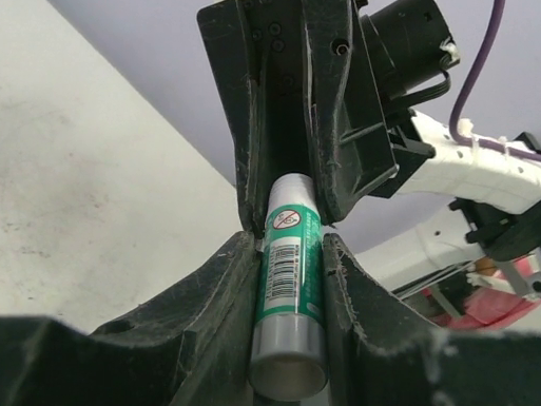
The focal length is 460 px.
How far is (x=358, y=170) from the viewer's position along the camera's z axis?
21.0 centimetres

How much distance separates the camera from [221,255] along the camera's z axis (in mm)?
120

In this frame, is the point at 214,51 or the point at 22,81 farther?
the point at 22,81

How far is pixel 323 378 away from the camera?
0.110 meters

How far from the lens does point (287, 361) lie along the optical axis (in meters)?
0.108

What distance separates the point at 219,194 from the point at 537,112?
1.973 ft

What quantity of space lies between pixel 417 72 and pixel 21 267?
1.347 feet

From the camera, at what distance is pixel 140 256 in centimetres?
58.8

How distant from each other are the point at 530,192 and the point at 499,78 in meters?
0.425

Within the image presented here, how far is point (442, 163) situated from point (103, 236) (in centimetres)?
39.9

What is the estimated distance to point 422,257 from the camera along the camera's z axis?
0.542m

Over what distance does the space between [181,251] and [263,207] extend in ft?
1.647

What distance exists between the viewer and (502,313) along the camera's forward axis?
1390mm

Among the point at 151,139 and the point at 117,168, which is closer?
the point at 117,168

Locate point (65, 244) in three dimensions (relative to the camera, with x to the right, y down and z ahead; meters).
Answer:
(-0.223, 0.045, 0.517)

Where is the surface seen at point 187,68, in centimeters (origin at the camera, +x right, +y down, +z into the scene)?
(-14.3, -23.4, 79.5)

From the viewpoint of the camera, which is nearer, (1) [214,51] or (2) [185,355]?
(2) [185,355]

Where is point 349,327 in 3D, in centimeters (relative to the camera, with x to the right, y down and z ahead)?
(1.3, 2.0, 7.4)

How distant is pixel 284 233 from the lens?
0.142 metres

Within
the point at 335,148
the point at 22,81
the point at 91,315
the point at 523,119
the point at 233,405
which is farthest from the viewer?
the point at 523,119

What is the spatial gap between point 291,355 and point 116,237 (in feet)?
1.659

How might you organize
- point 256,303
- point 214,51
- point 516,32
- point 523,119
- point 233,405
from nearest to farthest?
point 233,405 → point 256,303 → point 214,51 → point 516,32 → point 523,119

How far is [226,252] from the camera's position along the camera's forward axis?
0.123m
